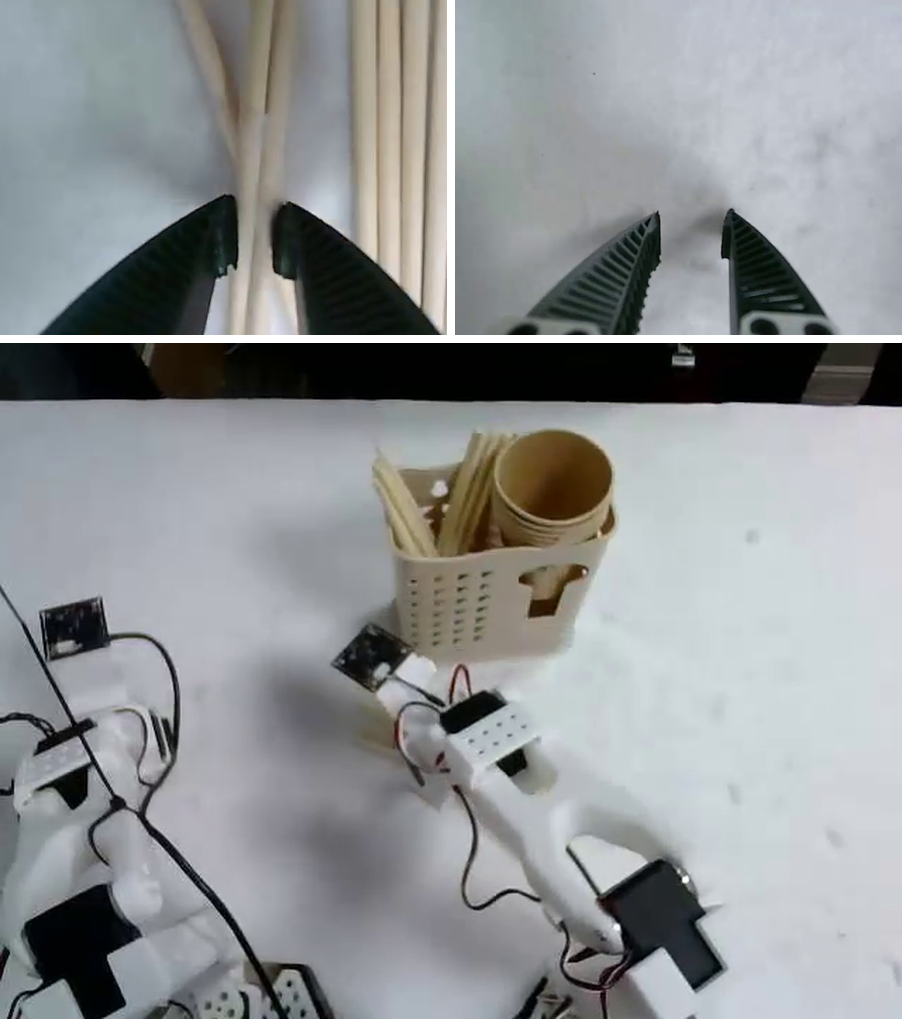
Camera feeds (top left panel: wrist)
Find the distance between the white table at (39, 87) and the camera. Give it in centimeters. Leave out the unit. 14.0
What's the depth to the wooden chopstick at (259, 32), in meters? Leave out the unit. 0.130
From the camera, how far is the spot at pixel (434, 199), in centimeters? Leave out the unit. 14.2
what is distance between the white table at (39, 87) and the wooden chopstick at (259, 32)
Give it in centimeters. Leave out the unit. 6.2
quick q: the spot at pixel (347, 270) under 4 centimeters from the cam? No.
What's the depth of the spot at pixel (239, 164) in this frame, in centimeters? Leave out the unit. 14.2
